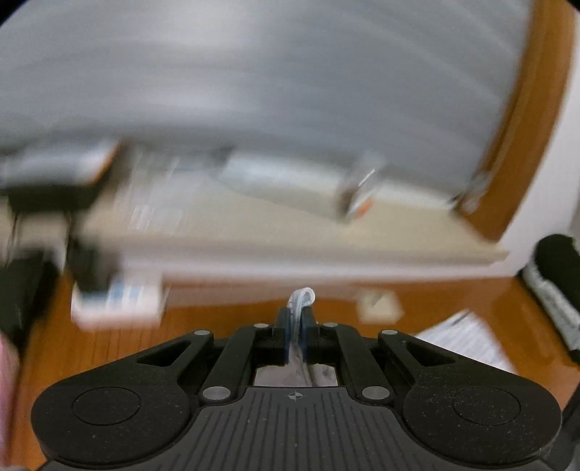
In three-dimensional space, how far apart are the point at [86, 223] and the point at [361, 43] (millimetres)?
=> It's about 397 millimetres.
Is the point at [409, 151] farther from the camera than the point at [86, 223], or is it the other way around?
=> Looks like the point at [409, 151].
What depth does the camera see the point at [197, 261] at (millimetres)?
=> About 347 millimetres.
